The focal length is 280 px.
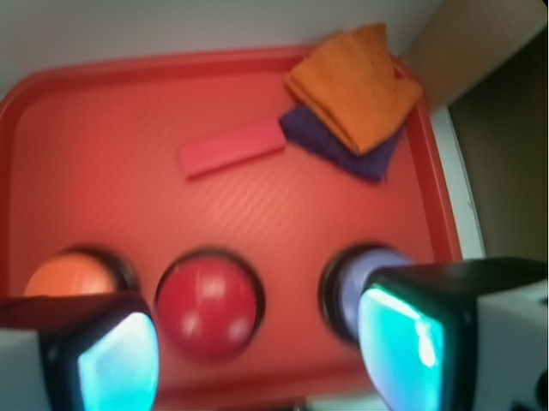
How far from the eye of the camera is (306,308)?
22.9 cm

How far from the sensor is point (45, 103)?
0.245m

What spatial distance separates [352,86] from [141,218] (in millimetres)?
210

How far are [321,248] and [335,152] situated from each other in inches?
3.26

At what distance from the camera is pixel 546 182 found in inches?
7.30

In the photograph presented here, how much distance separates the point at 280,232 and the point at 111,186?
5.83 inches

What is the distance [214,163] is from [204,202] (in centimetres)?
3.3

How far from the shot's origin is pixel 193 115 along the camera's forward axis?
25.2cm

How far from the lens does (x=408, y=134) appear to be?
0.848ft

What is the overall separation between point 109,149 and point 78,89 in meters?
0.067

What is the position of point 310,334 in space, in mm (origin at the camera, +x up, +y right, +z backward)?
(-101, 40, -225)

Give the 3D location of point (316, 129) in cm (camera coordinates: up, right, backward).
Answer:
(6.9, 4.7, -24.1)

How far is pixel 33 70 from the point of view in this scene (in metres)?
0.236

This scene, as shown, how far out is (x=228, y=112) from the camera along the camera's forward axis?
255 millimetres

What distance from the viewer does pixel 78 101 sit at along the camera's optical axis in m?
0.247

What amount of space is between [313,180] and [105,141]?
0.186 metres

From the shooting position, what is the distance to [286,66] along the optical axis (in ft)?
0.853

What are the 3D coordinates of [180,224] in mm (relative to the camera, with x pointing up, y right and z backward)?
(-13, -67, -235)
